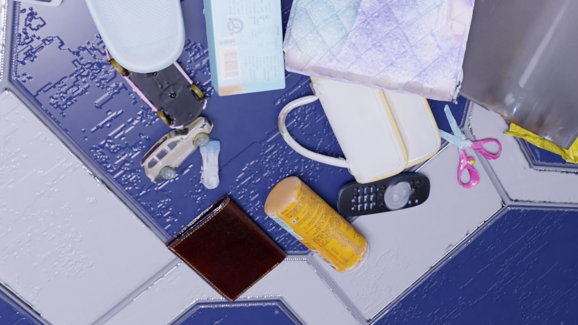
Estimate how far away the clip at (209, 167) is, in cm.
69.7
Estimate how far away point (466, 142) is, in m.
0.828
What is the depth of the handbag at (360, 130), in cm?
73.0
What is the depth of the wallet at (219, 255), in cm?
73.9
